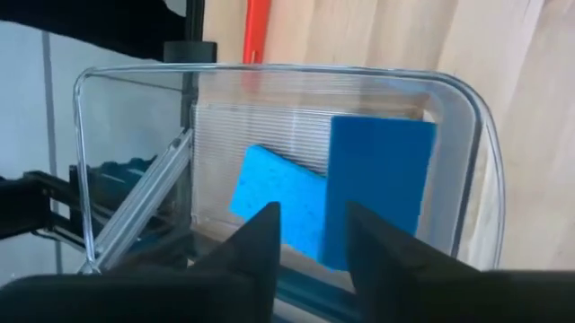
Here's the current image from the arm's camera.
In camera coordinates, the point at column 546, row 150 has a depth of 7 in.
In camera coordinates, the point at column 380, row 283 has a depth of 3 in.
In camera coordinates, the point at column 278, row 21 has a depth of 9 in.
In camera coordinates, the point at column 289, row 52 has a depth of 9 in.
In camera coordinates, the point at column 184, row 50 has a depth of 10 in.
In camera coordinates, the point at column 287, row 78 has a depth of 9 in.
